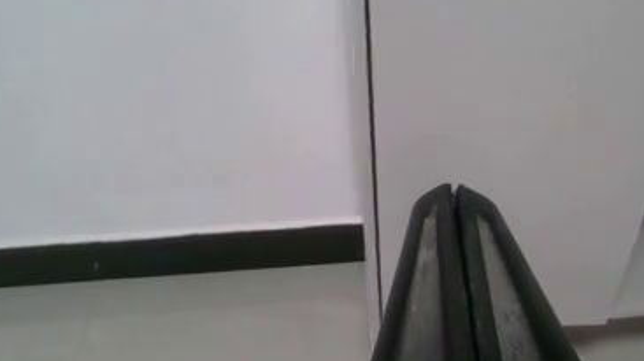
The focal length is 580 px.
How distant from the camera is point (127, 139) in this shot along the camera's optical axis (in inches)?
32.69

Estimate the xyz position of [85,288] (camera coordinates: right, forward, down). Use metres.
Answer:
(-0.369, 0.940, 0.172)

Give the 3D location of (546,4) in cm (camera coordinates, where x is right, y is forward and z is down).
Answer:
(17.5, 43.8, -13.9)

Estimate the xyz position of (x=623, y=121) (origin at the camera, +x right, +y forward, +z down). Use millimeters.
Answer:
(273, 489, -55)

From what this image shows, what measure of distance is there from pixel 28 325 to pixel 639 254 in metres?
0.889

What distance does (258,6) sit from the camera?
735mm

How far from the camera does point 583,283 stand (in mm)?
613

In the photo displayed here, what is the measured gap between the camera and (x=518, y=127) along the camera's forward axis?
0.498 metres

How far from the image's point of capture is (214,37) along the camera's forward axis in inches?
29.80

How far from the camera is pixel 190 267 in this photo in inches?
36.83

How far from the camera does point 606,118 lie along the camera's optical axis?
489 millimetres

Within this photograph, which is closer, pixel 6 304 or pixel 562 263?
pixel 562 263

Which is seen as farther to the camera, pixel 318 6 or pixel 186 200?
pixel 186 200

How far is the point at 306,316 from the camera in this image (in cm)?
86.5

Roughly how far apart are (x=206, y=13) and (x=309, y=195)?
0.962 ft

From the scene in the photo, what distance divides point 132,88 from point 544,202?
21.42 inches

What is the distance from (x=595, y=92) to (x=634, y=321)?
474mm

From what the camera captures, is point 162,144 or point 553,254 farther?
point 162,144

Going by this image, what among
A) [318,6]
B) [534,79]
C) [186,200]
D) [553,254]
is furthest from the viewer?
[186,200]

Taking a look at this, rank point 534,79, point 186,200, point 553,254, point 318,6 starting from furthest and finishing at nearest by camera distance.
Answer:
point 186,200 > point 318,6 > point 553,254 > point 534,79

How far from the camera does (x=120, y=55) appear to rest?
770mm

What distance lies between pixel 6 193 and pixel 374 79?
2.091ft

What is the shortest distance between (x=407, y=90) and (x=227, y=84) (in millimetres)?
370
